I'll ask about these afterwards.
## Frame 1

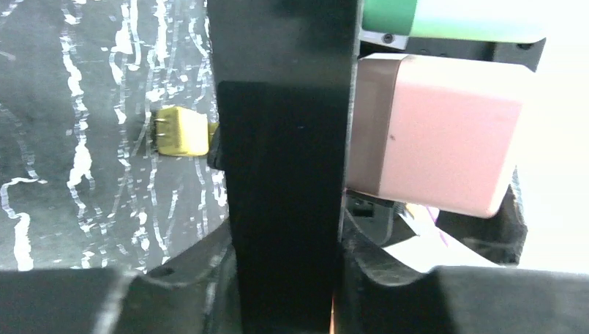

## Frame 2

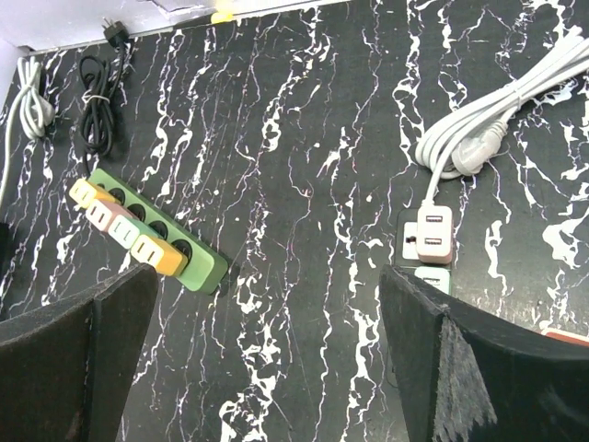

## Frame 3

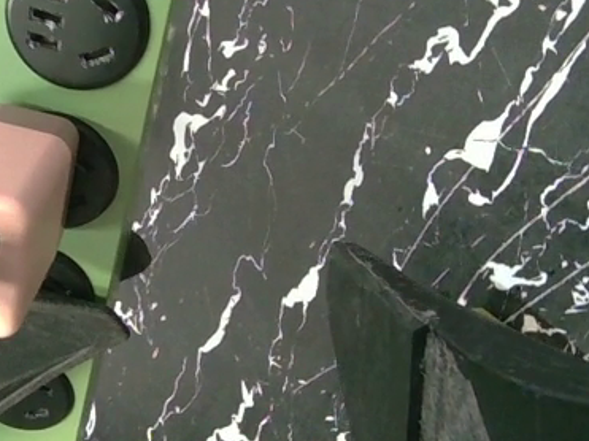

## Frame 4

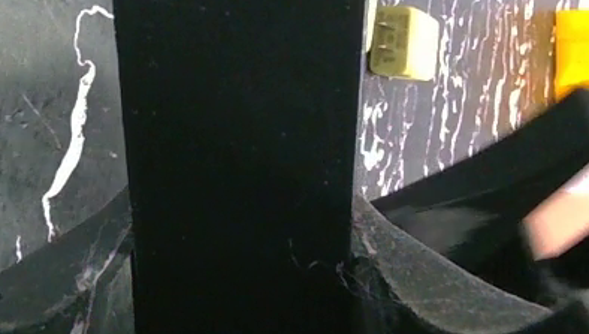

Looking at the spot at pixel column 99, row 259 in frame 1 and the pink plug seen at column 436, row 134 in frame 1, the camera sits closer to the pink plug seen at column 436, row 134 in frame 1.
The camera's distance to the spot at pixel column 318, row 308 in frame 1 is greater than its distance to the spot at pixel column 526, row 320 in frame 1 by 69 millimeters.
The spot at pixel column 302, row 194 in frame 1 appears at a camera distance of 83 millimeters.
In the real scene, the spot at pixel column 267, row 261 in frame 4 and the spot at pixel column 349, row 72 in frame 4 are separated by 30 millimeters, point to point.
